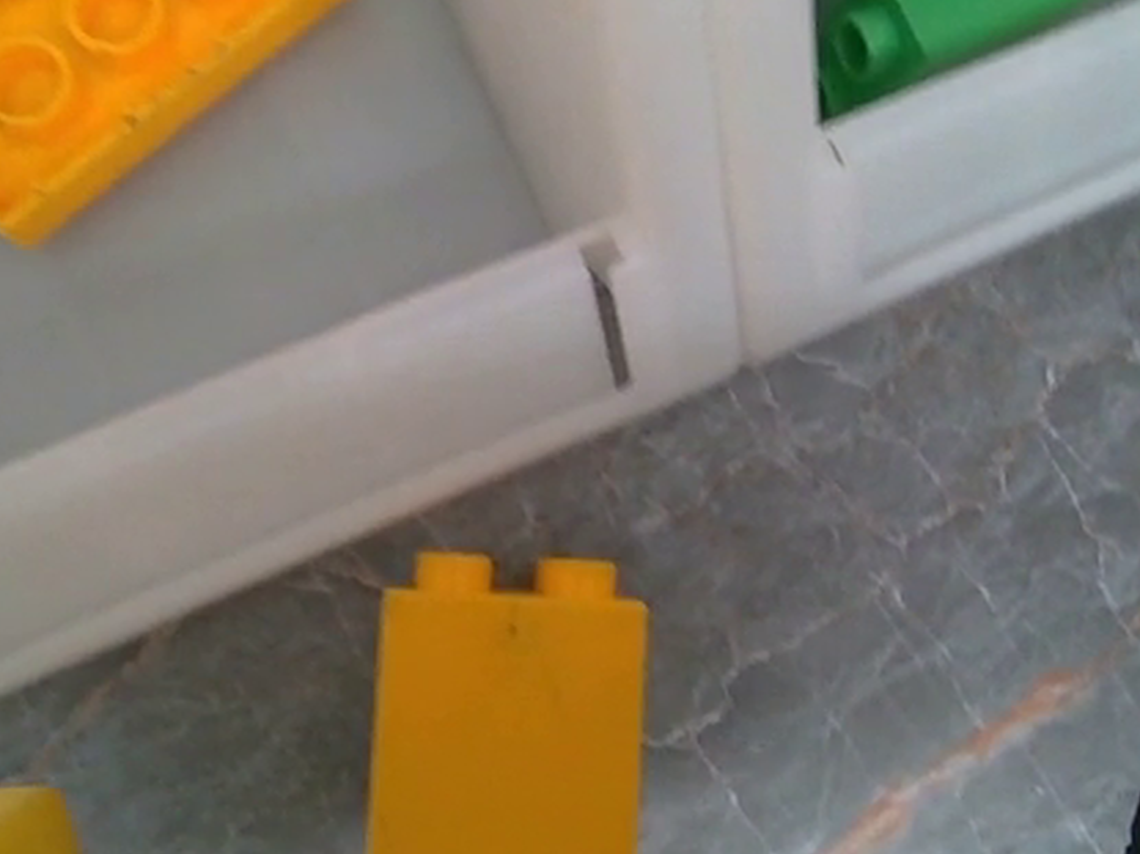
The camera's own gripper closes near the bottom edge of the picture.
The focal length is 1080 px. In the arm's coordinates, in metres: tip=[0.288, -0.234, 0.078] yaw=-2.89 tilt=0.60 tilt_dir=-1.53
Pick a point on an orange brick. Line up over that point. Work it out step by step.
Orange brick: pixel (506, 734)
Where the gripper would land: (554, 770)
Offset right in the image ≈ -0.005 m
Offset up in the image ≈ 0.004 m
Image right, in the arm's axes = (cos(yaw), sin(yaw)) = (cos(-2.89), sin(-2.89)) = (-0.969, -0.249)
Image up, in the arm's axes = (-sin(yaw), cos(yaw)) = (0.249, -0.969)
Move = offset right × image right + offset up × image up = -0.005 × (-0.969, -0.249) + 0.004 × (0.249, -0.969) = (0.006, -0.003) m
New position = tip + move = (0.288, -0.234) + (0.006, -0.003) = (0.294, -0.237) m
Length of the move = √(0.006² + (-0.003)²) = 0.007 m
Already lined up (within 0.02 m)? 0.007 < 0.02, so yes
